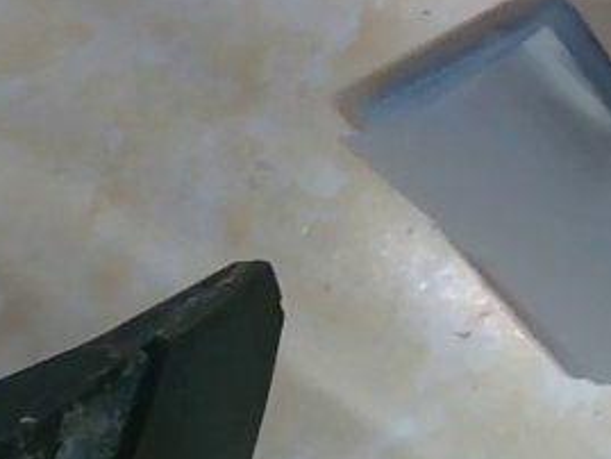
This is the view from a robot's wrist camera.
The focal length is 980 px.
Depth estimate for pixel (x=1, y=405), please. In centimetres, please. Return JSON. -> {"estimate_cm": 10}
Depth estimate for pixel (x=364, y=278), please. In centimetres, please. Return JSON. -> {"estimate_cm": 34}
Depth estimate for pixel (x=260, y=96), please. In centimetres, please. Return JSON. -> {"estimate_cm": 34}
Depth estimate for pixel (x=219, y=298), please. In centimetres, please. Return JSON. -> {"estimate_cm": 13}
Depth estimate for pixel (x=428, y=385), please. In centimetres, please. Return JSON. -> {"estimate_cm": 33}
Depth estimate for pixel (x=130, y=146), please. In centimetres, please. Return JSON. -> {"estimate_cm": 33}
